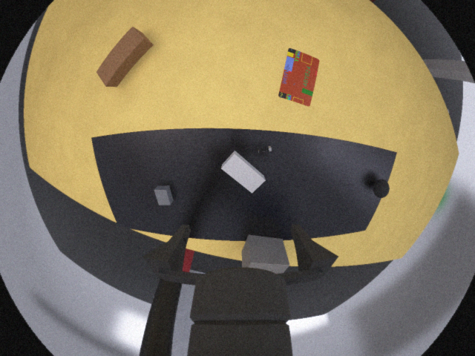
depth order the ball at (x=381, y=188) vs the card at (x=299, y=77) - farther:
The ball.
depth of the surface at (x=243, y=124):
23.0 cm.
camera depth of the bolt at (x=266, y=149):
23.9 cm.
